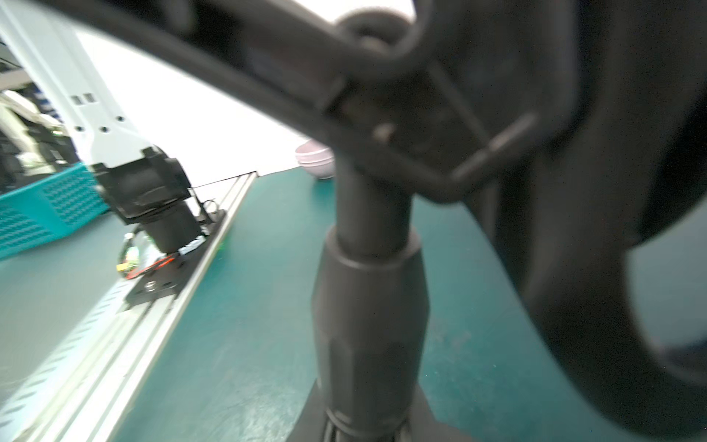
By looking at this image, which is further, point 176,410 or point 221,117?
point 221,117

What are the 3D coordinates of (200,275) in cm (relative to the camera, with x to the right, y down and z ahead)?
(-21.3, 7.4, 33.2)

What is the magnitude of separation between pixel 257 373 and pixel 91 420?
13.6 cm

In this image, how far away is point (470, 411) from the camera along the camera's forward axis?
0.158m

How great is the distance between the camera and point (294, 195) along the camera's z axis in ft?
1.616

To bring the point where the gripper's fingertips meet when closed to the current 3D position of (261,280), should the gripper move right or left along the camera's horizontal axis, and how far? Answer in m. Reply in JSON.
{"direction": "left", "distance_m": 0.120}

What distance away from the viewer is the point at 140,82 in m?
0.559

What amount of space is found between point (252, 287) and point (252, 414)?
0.135m

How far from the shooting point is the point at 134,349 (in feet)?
0.820

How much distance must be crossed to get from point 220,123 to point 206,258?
1.295 feet

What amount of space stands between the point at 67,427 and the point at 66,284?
29.3cm

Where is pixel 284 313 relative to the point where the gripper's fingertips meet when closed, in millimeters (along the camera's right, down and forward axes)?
(-77, 42, 158)

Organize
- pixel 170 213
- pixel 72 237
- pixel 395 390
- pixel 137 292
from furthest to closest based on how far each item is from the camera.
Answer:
pixel 72 237 > pixel 170 213 > pixel 137 292 > pixel 395 390

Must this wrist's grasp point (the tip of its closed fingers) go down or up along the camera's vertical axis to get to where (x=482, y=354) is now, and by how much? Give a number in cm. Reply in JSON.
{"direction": "down", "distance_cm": 4.5}

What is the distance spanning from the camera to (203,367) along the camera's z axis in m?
0.221

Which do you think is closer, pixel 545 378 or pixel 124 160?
pixel 545 378

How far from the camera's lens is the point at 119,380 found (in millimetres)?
224

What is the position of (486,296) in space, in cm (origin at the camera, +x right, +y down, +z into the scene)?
(11.5, 6.7, 22.4)

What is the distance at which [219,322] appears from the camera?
0.855 feet

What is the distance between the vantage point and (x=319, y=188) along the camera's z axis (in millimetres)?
495

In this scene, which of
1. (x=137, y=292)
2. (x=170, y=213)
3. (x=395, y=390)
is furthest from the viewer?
(x=170, y=213)

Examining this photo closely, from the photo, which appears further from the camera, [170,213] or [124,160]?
[170,213]

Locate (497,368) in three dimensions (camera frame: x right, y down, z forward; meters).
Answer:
(0.098, 0.100, 0.175)

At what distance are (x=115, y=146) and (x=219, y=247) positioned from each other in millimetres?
170

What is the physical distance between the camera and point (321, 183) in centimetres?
51.7

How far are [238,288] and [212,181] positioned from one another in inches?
19.15

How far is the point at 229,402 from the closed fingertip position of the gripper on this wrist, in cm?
16.3
